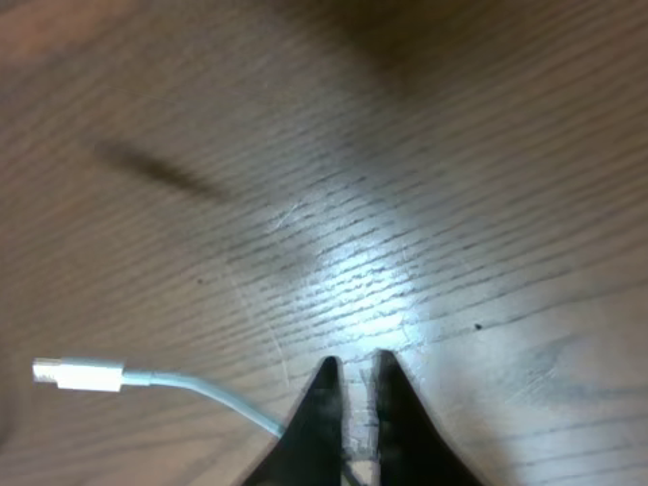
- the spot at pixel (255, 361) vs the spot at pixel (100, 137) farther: the spot at pixel (255, 361)
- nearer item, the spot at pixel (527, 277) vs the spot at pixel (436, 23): the spot at pixel (436, 23)
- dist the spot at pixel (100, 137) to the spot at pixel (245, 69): 0.06 meters
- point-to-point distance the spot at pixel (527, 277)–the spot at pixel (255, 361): 0.13 meters
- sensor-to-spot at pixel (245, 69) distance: 0.15 meters
